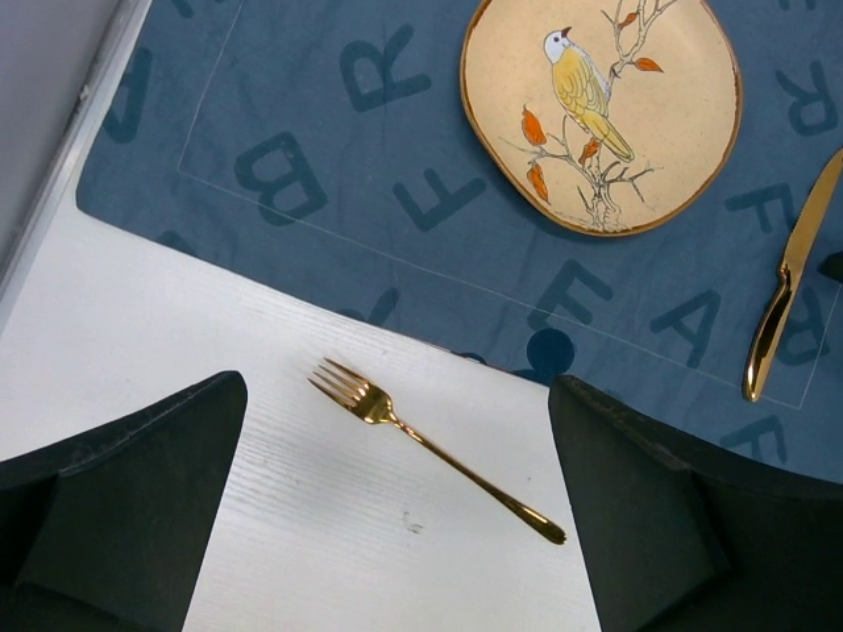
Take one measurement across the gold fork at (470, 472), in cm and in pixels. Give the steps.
Actual size: about 21.1 cm
Edges: (318, 367), (566, 539)
Apparent size = sqrt((566 - 318)^2 + (539 - 367)^2) = 302 px
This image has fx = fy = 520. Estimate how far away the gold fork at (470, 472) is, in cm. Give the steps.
Depth = focal length * actual size / apparent size = 520 * 21.1 / 302 = 36.3 cm
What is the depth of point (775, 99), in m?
0.387
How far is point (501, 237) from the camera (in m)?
0.354
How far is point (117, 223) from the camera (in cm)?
31.9
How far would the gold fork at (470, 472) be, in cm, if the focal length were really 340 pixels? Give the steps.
Depth = focal length * actual size / apparent size = 340 * 21.1 / 302 = 23.8 cm
